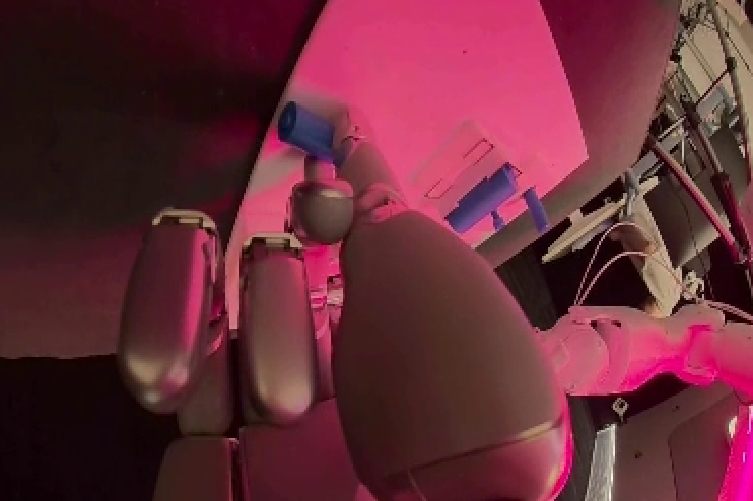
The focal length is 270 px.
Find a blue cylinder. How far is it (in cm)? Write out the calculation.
Position in the image: (299, 126)
Opposite edges: (280, 117), (331, 142)
Size in pixels = sqrt((331 - 280)^2 + (142 - 117)^2) = 57 px
Actual size: about 2.3 cm
Depth = focal length * actual size / size in pixels = 270 * 2.3 / 57 = 10.9 cm
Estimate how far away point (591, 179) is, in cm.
43.0
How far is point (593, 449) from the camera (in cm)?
197.3
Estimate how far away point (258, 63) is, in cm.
9.0
